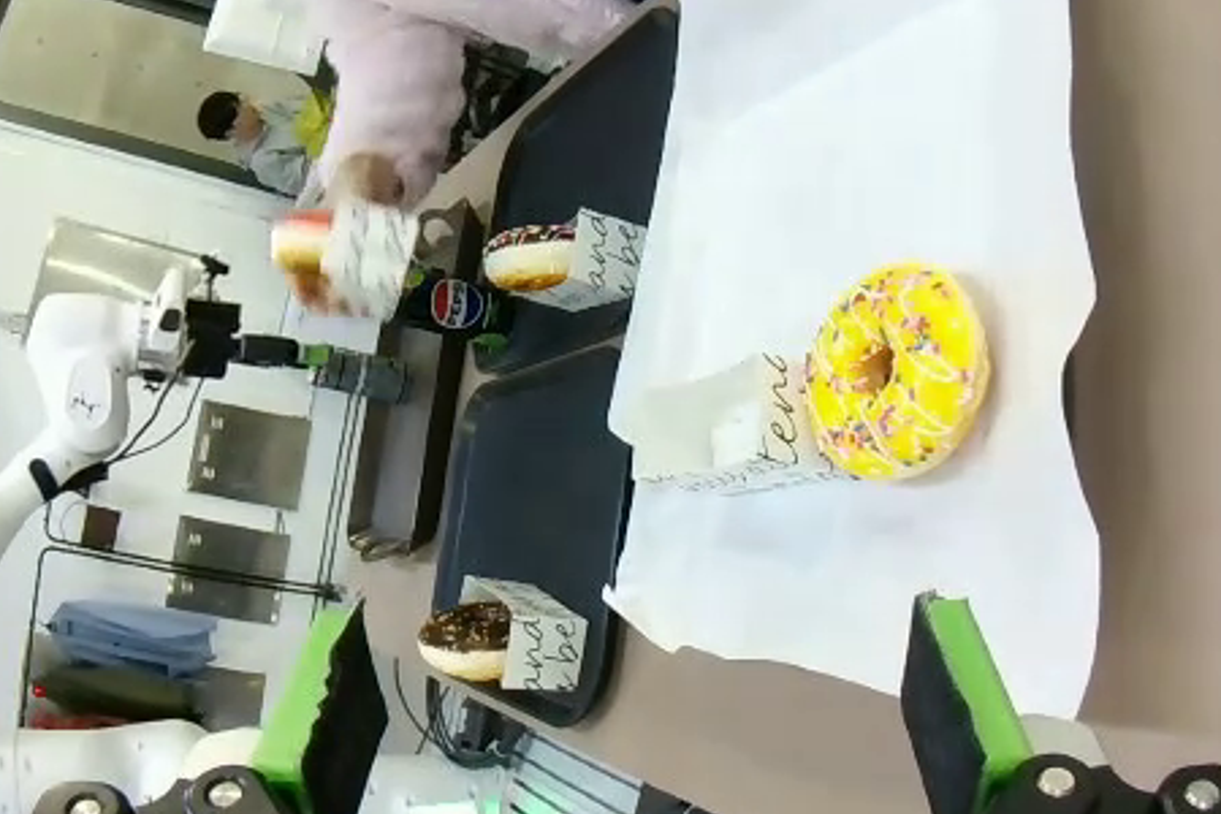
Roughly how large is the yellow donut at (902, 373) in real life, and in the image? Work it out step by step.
Physical size ≈ 8.8 cm
Edges: (899, 264), (899, 478)
Size in pixels = 478 − 264 = 214 px
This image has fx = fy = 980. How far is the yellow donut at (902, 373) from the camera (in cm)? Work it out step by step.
Distance = focal length × physical size ÷ size in pixels = 980 × 8.8 ÷ 214 = 40.3 cm
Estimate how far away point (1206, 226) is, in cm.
31.2
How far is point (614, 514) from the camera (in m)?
0.644
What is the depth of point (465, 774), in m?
1.059
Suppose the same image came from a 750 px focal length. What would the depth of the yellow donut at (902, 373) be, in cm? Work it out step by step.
Distance = focal length × physical size ÷ size in pixels = 750 × 8.8 ÷ 214 = 30.8 cm
